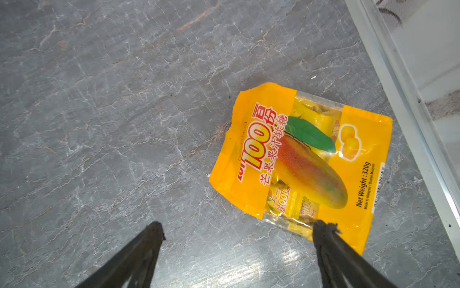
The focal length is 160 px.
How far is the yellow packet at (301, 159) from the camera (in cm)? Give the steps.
Physical size ≈ 13.2 cm
Edges: (282, 228), (320, 98)
Apparent size = sqrt((320 - 282)^2 + (228 - 98)^2) = 135 px
Distance from the camera = focal length * physical size / apparent size = 160 * 13.2 / 135 = 15.6 cm
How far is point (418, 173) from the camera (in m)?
0.22
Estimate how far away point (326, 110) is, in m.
0.17
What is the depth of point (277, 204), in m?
0.16
